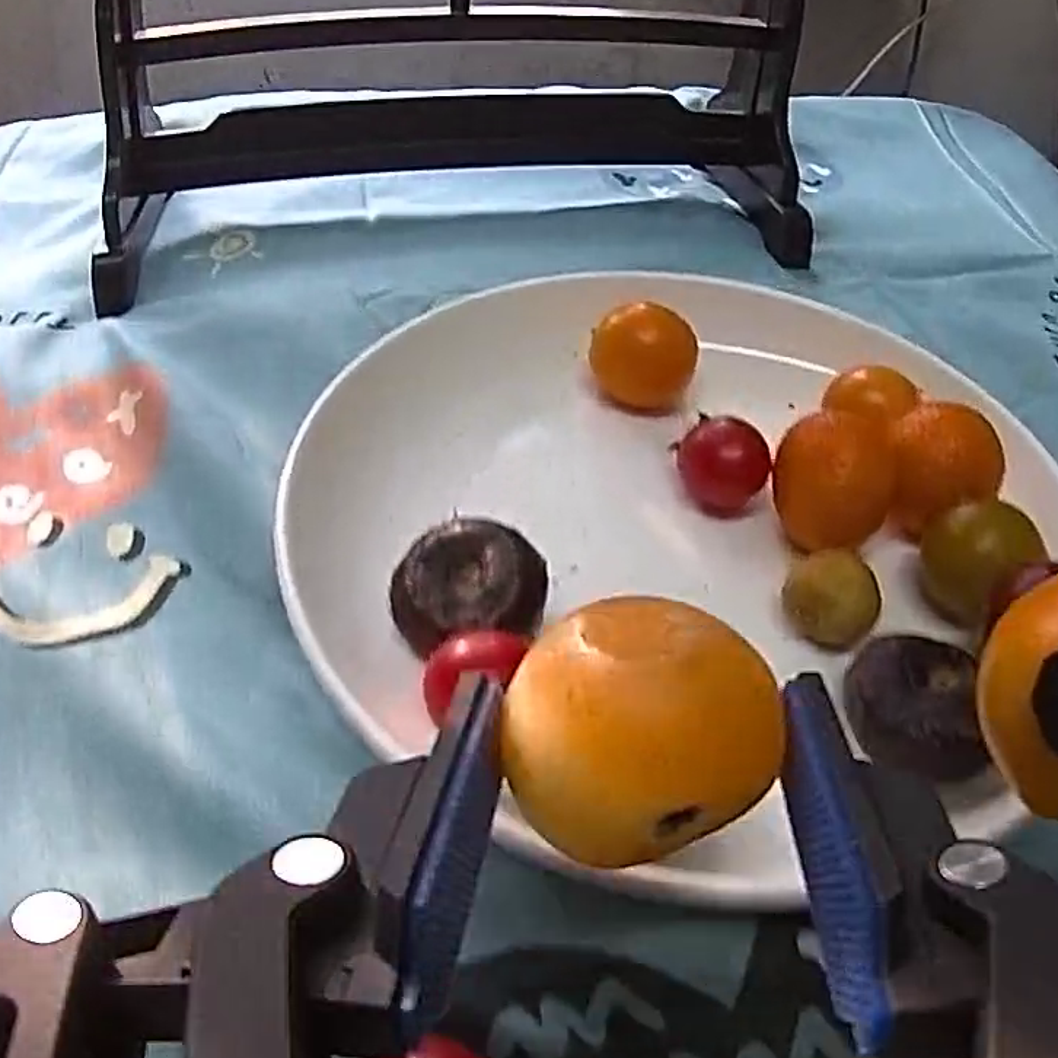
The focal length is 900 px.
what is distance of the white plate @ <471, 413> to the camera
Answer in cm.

31.2cm

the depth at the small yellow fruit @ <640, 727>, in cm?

10.5cm

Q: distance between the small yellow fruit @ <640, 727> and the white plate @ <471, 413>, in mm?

221mm

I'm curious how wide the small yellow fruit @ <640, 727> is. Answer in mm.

37mm

